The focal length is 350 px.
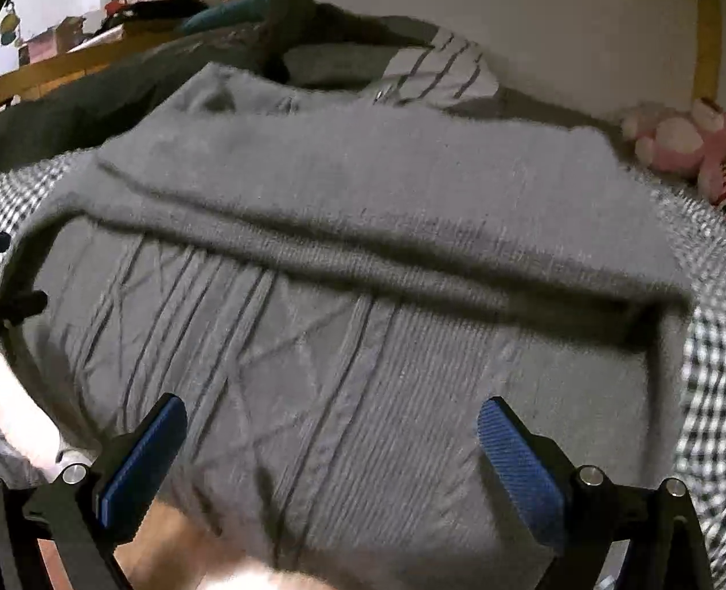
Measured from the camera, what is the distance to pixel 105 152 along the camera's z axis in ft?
0.777

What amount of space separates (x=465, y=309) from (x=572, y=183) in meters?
0.127

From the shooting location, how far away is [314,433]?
0.150 meters

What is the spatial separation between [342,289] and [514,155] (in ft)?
0.522

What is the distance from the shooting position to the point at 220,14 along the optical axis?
795mm

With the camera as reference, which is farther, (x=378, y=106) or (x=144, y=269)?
(x=378, y=106)

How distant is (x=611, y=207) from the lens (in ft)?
0.587

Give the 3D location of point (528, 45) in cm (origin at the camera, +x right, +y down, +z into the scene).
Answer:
(63.6, -92.8, 97.3)

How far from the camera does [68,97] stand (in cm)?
31.3

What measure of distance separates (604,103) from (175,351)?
1.559 metres

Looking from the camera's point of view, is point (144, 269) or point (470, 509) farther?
point (144, 269)

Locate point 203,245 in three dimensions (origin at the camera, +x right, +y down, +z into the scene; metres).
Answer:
(-0.088, -0.029, 0.183)

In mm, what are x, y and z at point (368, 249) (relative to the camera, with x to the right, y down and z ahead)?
(3, -21, 165)

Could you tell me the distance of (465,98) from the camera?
0.538 m

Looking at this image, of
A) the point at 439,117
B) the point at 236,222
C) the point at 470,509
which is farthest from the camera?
the point at 439,117

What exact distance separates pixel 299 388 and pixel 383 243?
0.076 m

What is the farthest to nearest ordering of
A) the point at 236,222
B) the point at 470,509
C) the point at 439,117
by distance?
the point at 439,117 → the point at 236,222 → the point at 470,509

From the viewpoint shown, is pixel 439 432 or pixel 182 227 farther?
pixel 182 227

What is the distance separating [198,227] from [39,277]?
0.185m

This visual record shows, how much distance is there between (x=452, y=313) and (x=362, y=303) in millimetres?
41

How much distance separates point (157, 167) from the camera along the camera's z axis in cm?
21.6

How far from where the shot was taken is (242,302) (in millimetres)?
169

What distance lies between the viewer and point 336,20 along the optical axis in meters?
0.643
